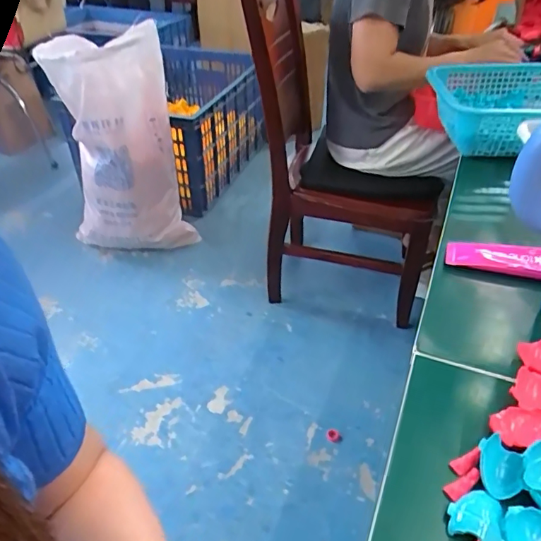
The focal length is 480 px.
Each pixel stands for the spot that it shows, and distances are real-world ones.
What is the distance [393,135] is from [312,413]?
2.523ft

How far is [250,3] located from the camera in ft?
3.25

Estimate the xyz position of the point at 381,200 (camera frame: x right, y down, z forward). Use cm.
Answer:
(30.4, -19.2, 130.6)

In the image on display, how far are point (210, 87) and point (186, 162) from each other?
82.3 cm

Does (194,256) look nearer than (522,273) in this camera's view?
No

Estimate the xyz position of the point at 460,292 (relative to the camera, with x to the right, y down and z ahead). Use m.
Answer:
(0.226, 0.026, 0.568)

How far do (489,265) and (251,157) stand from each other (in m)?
2.05

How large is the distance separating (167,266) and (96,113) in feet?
1.94

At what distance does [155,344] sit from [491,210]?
3.679ft

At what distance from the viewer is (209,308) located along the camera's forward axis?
161.2 cm

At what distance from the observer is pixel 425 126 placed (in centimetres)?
122.0

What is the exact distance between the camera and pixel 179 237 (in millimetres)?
1905

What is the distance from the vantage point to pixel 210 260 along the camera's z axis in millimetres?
1859

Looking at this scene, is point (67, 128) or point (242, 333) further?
point (67, 128)

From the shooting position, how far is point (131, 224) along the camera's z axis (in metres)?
1.69

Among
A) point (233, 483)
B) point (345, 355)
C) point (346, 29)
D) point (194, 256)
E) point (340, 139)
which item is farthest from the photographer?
point (194, 256)

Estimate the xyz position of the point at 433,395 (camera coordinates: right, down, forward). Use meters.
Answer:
(0.220, 0.169, 0.647)

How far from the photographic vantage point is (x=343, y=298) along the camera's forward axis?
1.57 metres

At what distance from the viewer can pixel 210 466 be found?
1.18 m

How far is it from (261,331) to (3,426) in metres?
1.31

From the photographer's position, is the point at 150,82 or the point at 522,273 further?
the point at 150,82

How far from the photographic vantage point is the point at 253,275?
1.74 metres

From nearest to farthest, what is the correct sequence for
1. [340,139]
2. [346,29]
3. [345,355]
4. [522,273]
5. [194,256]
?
[522,273] < [346,29] < [340,139] < [345,355] < [194,256]
